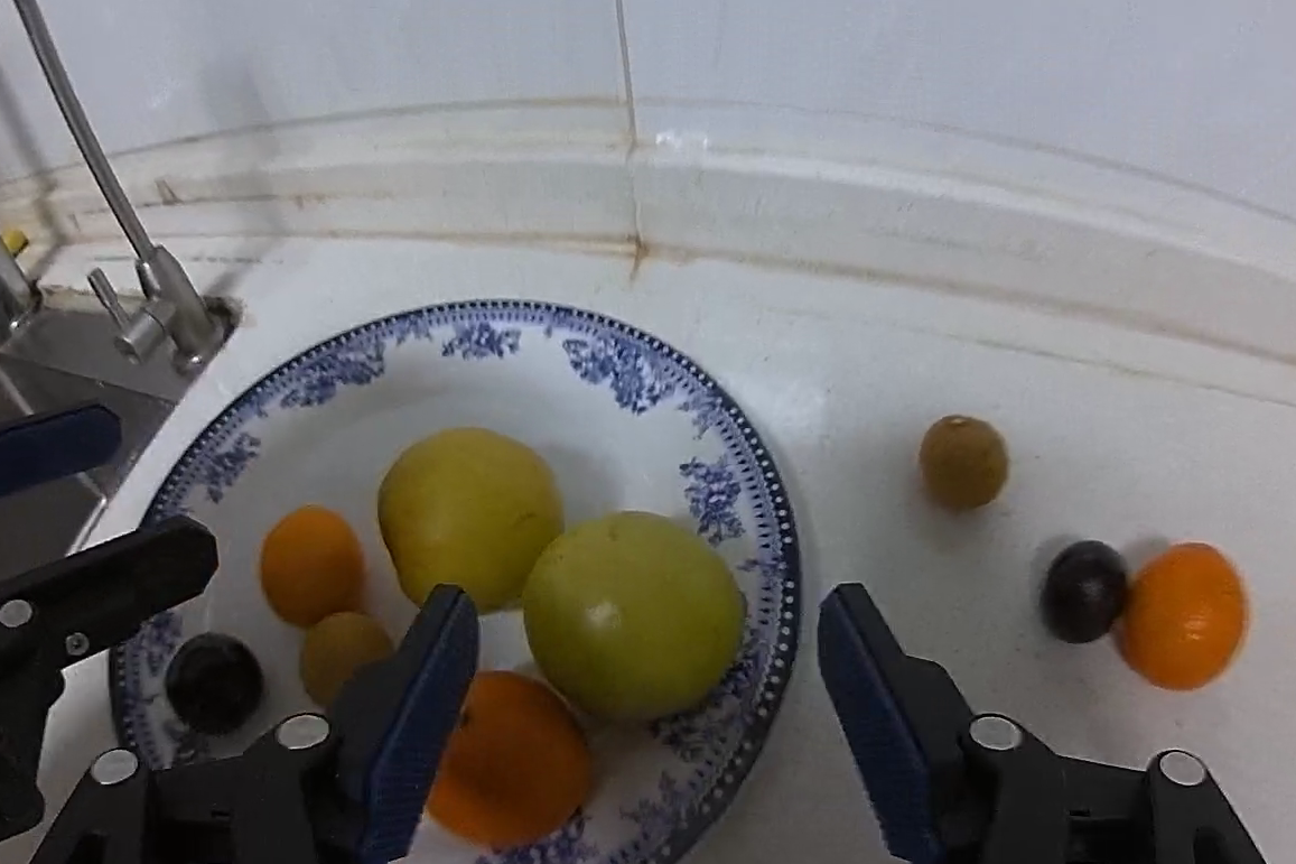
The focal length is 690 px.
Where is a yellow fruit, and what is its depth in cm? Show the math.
Pixel: (466, 507)
Edges: (442, 431), (501, 608)
Size in pixels = √((501 - 442)² + (608 - 431)²) = 187 px
True size ≈ 4.6 cm
Distance = focal length × true size / size in pixels = 690 × 4.6 / 187 = 17.0 cm
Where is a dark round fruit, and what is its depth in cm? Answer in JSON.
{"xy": [1088, 577], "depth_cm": 14.9}
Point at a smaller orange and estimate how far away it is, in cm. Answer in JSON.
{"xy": [515, 769], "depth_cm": 12.5}
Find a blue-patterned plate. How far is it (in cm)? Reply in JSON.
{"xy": [634, 430], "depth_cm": 21.3}
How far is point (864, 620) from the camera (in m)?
0.097
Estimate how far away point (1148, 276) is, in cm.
21.9
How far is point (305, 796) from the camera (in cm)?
6.2
